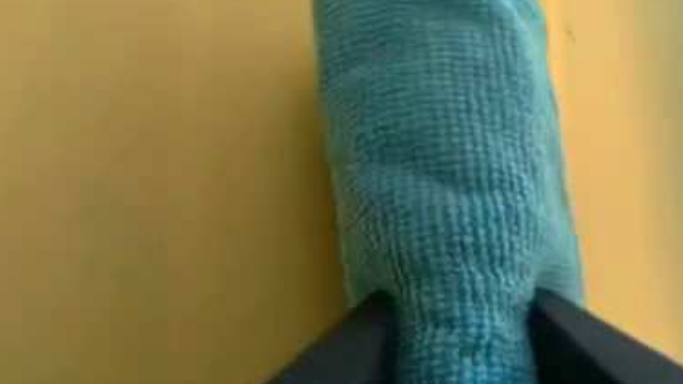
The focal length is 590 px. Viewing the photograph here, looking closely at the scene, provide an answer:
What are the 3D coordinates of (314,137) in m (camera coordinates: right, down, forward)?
(-0.006, -0.013, 0.144)

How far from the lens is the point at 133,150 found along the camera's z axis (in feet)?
0.419

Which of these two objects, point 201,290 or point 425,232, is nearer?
point 425,232

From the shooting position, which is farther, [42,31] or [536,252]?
[42,31]

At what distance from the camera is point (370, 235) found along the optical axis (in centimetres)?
9.6

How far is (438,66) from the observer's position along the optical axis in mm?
100

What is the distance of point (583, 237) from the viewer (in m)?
0.166

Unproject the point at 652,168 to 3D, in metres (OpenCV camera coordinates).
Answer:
(0.102, -0.008, 0.184)

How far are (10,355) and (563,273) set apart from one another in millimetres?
99

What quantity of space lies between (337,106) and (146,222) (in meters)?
0.048

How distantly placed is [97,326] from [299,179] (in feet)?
0.170

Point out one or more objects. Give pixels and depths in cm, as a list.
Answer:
- yellow basket (73, 159): 12.3 cm
- teal towel (445, 159): 9.5 cm

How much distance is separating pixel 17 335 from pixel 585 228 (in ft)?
0.463

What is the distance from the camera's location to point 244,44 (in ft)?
0.471

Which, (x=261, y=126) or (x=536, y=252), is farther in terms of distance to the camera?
(x=261, y=126)

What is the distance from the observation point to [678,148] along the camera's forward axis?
0.627 feet

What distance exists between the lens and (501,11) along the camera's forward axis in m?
0.105

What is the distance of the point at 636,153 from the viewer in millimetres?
183
